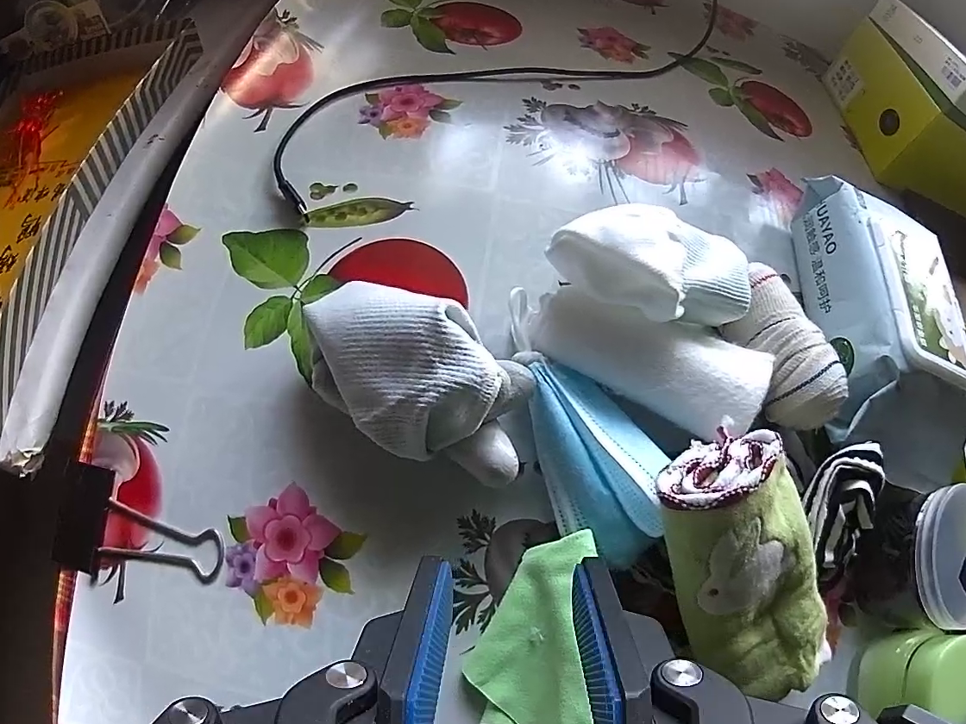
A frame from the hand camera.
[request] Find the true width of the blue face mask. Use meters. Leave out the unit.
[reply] 0.044
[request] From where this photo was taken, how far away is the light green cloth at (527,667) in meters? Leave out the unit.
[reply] 0.186
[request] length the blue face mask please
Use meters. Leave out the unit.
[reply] 0.079
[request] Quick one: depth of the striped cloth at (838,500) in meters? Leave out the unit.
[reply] 0.195
